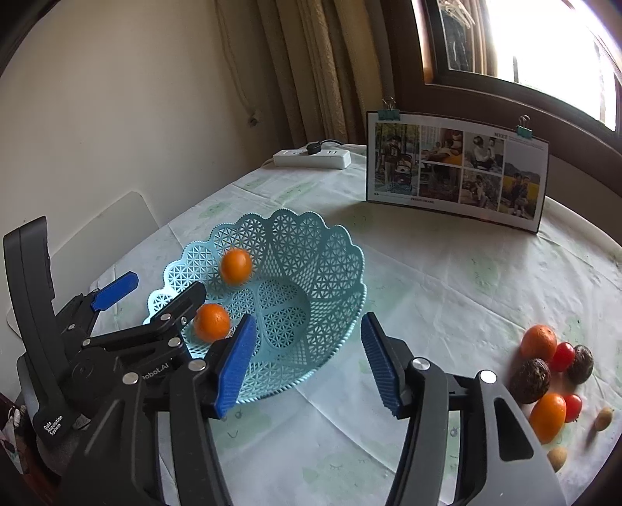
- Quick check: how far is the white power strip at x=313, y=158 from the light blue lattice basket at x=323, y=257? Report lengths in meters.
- Approx. 0.326 m
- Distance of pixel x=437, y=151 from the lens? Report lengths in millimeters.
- Approx. 279 mm
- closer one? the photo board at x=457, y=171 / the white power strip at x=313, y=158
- The photo board
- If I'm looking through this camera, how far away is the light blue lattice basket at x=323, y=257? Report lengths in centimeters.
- Approx. 24.8 cm
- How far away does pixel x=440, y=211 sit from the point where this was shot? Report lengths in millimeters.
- Approx. 313 mm
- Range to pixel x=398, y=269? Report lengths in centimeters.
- Approx. 25.1 cm
